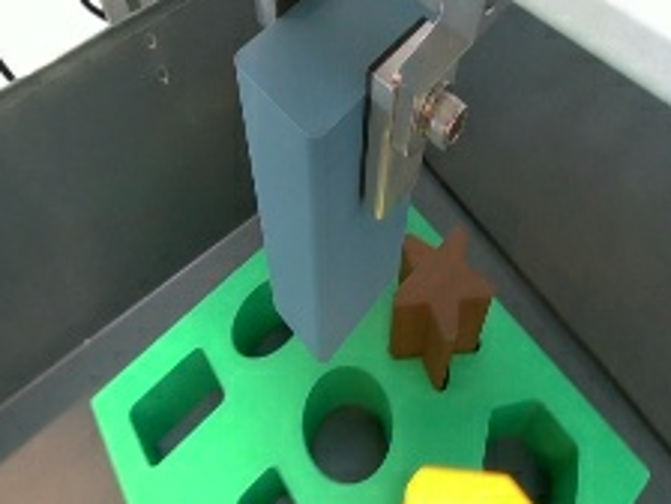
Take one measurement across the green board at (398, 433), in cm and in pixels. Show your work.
Real span ≈ 29.4 cm
Edge pixels: (103, 433), (612, 433)
Span in the image = 612 - 103 = 509 px
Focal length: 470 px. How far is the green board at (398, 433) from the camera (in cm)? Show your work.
Depth = focal length · real span / span in the image = 470 · 29.4 / 509 = 27.1 cm
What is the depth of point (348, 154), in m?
0.119
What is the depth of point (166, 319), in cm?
36.8
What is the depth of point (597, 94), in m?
0.320
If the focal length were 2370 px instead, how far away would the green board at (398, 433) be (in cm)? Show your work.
Depth = focal length · real span / span in the image = 2370 · 29.4 / 509 = 136.9 cm
